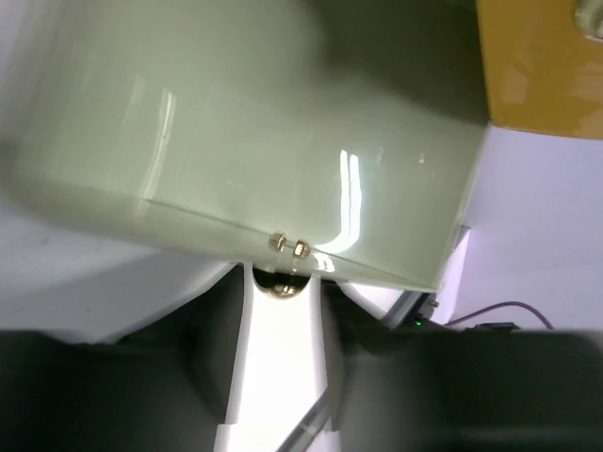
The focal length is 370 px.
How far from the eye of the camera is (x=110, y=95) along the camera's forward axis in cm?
12.9

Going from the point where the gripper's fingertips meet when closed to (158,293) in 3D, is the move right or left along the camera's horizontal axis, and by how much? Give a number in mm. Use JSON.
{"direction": "left", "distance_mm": 58}

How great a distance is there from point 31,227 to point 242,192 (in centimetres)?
8.0

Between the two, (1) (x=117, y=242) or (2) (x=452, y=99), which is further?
(2) (x=452, y=99)

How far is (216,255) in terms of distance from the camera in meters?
0.190

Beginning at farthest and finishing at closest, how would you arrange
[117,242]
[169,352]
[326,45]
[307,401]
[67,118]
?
[307,401], [326,45], [117,242], [67,118], [169,352]

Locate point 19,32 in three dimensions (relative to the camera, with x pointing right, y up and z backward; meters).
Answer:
(-0.080, 0.057, -0.107)

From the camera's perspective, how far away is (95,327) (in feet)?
0.495

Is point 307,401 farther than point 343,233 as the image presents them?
Yes

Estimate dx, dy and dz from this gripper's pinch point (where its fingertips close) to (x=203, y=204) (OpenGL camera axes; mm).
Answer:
(-34, 28, -11)

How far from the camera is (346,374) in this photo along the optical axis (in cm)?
7.1

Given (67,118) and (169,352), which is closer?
(169,352)

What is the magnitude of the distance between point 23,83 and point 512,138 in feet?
2.223

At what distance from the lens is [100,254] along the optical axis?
145 millimetres

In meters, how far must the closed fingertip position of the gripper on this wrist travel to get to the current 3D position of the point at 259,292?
0.092

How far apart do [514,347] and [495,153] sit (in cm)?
70.0

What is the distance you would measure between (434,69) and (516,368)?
183 millimetres

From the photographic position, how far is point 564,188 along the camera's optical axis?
1.966ft

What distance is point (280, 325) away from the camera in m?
0.267

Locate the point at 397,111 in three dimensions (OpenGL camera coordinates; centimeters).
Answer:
(5.3, 6.1, -19.0)

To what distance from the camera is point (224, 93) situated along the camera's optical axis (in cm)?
15.8

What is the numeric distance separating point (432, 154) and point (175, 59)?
13.5 cm

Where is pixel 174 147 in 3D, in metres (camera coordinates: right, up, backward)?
(-0.049, 0.033, -0.150)

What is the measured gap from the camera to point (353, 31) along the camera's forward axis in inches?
6.87

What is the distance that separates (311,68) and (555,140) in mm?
575

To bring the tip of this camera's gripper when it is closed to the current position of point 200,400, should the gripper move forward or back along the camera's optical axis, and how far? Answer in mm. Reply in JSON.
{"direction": "back", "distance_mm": 65}

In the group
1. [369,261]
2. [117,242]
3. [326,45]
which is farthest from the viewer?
[369,261]
